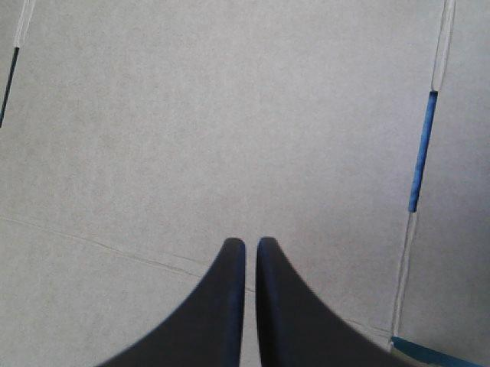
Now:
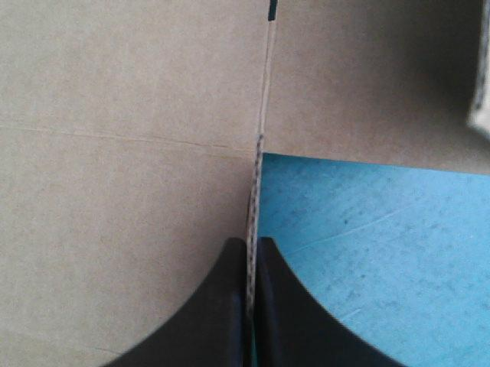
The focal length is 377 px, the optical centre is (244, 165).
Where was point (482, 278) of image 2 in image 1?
out of view
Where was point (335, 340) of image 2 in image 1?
on the gripper
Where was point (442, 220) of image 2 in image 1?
out of view
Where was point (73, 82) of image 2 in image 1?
[223, 172]
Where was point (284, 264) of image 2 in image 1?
on the gripper
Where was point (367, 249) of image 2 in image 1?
out of view
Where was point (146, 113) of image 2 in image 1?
[304, 191]
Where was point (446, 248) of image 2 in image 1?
out of view
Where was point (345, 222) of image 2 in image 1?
out of view
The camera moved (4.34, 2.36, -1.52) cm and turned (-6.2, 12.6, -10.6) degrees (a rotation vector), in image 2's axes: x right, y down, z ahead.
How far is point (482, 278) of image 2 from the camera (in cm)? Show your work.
In image 1: out of view, so can't triangulate
Depth by eye ~ 20.9 cm
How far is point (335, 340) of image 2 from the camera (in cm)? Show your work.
In image 1: it moves with the camera, so can't triangulate
Depth by eye ~ 6.7 cm
